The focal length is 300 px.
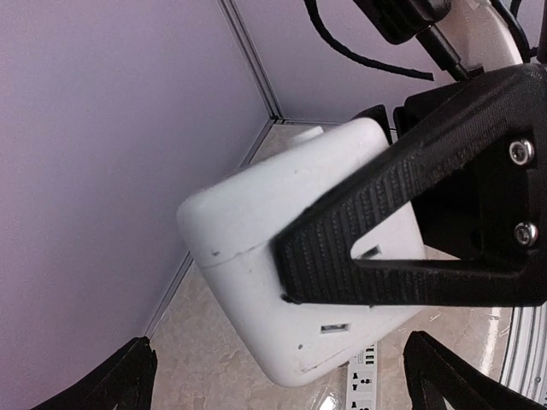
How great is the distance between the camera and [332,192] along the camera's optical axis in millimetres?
62

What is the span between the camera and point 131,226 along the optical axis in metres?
0.593

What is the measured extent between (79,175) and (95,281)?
216 mm

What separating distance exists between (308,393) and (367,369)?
0.116m

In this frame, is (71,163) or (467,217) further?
(71,163)

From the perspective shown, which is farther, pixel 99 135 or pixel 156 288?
pixel 156 288

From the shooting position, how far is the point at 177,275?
0.711 m

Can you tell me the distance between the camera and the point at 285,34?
0.726 m

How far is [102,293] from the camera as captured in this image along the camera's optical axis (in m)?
0.543

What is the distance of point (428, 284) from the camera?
6.2 centimetres

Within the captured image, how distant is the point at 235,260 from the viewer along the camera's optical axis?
61 mm

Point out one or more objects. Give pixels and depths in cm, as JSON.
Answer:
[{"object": "plug", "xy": [244, 295], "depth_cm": 6.2}]

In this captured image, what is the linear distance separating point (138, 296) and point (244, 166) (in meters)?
0.459

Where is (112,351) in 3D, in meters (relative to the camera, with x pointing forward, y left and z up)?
(0.570, 0.372, -0.335)

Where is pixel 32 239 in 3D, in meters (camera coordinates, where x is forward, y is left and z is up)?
(0.403, 0.419, -0.059)

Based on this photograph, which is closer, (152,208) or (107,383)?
(107,383)

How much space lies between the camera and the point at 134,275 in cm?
61.4

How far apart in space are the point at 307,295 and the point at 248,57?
0.885 meters
